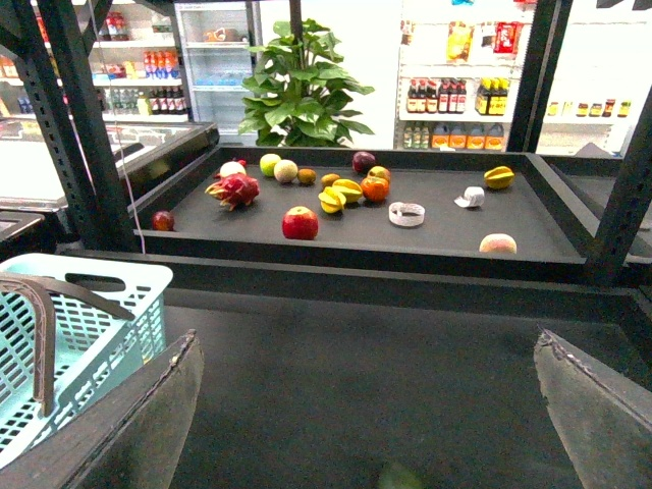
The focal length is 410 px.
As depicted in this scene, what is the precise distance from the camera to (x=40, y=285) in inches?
15.58

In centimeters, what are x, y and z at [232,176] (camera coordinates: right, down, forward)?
(-27.8, -21.6, 120.4)

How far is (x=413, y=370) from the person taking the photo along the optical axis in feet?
2.179

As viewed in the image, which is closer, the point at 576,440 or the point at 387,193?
the point at 576,440

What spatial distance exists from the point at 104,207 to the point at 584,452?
0.998m

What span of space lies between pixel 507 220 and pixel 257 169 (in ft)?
2.839

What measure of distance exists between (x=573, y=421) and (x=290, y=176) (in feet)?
4.326

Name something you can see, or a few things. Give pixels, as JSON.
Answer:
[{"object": "basket", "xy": [93, 276]}]

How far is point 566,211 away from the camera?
1.052 m

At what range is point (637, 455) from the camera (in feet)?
0.228

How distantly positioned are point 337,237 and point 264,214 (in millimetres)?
252

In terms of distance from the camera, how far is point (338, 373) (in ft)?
2.174

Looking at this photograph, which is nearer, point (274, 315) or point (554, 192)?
point (274, 315)

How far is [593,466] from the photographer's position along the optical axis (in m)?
0.080

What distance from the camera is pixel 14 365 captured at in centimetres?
62.7

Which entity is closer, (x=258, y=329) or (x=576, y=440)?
(x=576, y=440)

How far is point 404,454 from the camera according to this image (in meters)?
0.541

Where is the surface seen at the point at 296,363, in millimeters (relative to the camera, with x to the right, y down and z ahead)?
(-50, 192, 683)
